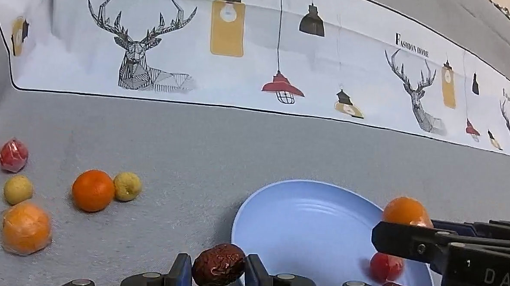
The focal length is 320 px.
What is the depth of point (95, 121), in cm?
37.0
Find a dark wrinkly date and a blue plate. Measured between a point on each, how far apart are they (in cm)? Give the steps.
Dark wrinkly date: at (218, 266), depth ≈ 14.2 cm
Blue plate: at (311, 229), depth ≈ 29.9 cm
Difference in the image plane ≈ 8.9 cm
Depth difference = 29.9 - 14.2 = 15.7 cm
Distance = sqrt(difference in the image plane^2 + depth difference^2) = sqrt(8.9^2 + 15.7^2) = 18.0 cm
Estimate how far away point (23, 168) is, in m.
0.282
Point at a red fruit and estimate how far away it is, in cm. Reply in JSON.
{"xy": [386, 268], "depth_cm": 25.5}
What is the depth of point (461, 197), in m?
0.432
